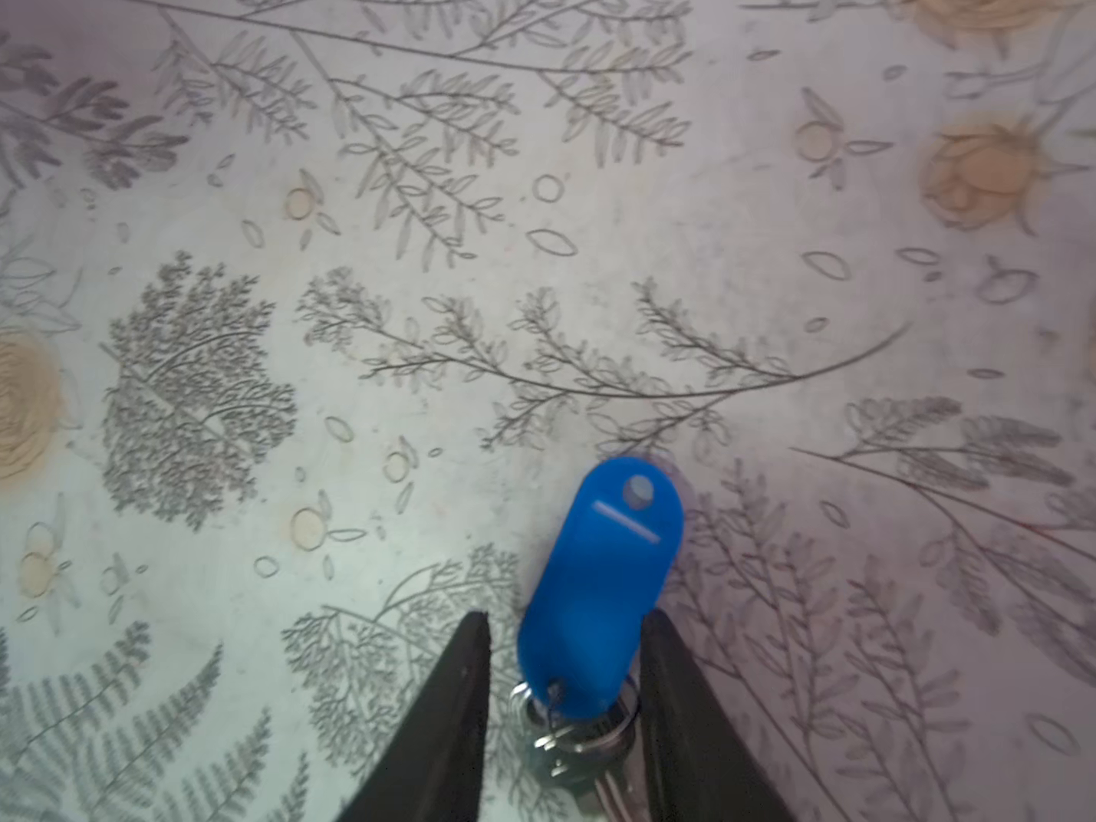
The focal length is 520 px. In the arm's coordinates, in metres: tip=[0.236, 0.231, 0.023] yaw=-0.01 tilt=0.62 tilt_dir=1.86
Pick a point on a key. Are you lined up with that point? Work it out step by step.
Key: pixel (603, 563)
Going straight down, the gripper lands at: (566, 630)
Offset right in the picture ≈ 0.007 m
Offset up in the picture ≈ 0.012 m
Picture right, in the arm's axes = (cos(yaw), sin(yaw)) = (cos(-0.01), sin(-0.01)) = (1.000, -0.010)
Picture up, in the arm's axes = (-sin(yaw), cos(yaw)) = (0.010, 1.000)
Move = offset right × picture right + offset up × picture up = 0.007 × (1.000, -0.010) + 0.012 × (0.010, 1.000) = (0.007, 0.012) m
Goal = tip + move = (0.236, 0.231) + (0.007, 0.012) = (0.243, 0.243) m
Distance to move = √(0.007² + 0.012²) = 0.014 m
Lined up (within 0.02 m)? 0.014 < 0.02, so yes
